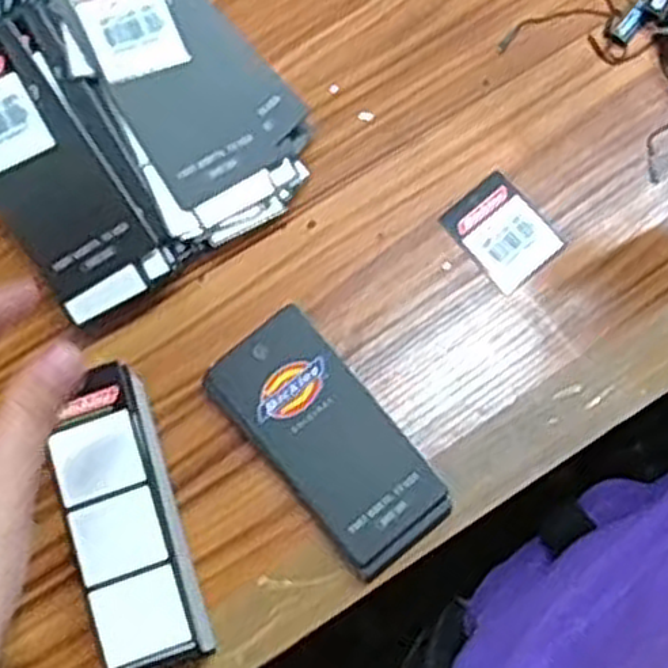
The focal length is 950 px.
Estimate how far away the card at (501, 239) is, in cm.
44.1
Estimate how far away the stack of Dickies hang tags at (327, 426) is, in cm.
41.3
